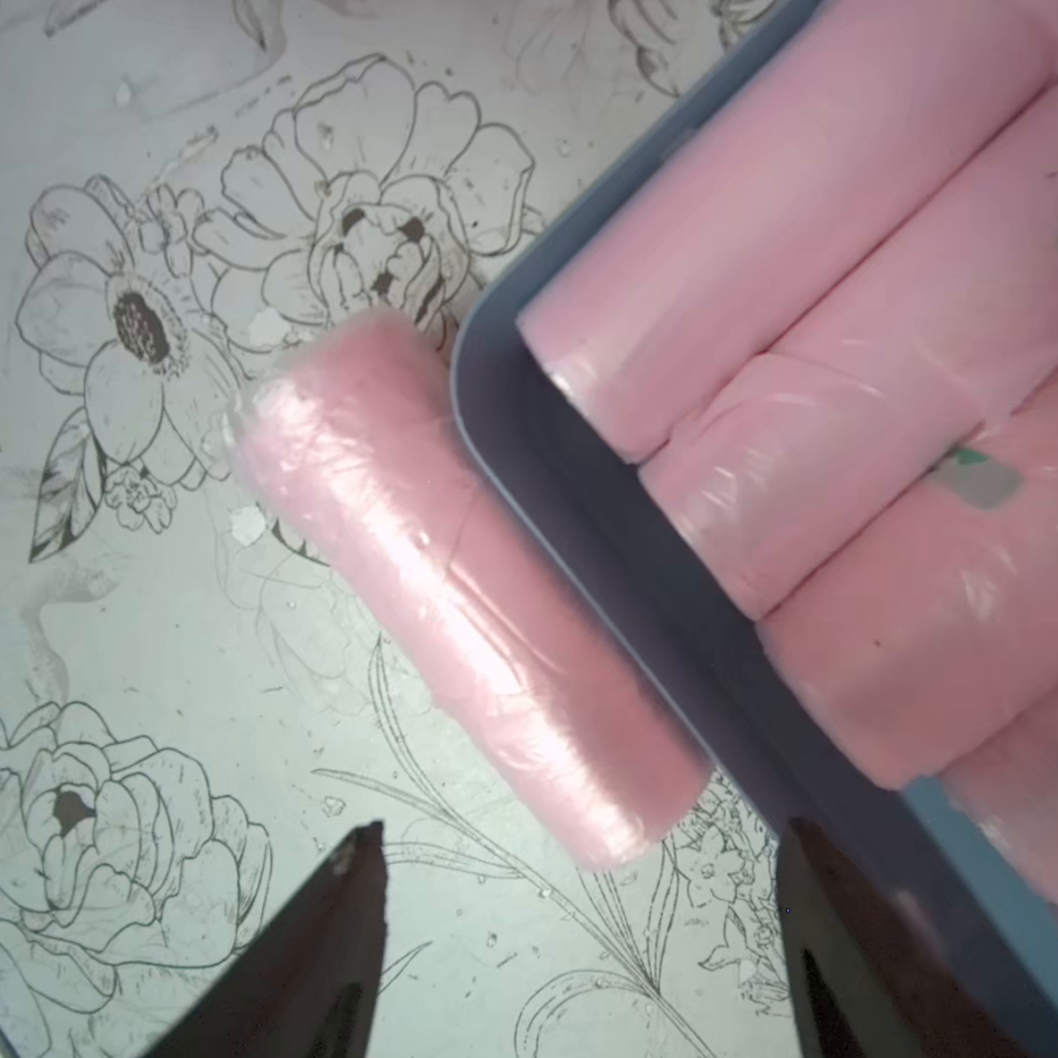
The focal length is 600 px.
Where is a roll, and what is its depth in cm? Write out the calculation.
Position in the image: (351, 456)
Opposite edges: (292, 360), (683, 815)
Size in pixels = √((683 − 292)² + (815 − 360)²) = 600 px
Physical size ≈ 13.0 cm
Distance = focal length × physical size / size in pixels = 600 × 13.0 / 600 = 13.0 cm
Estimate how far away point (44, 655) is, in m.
0.20
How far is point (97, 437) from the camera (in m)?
0.19
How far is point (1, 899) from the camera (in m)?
0.21
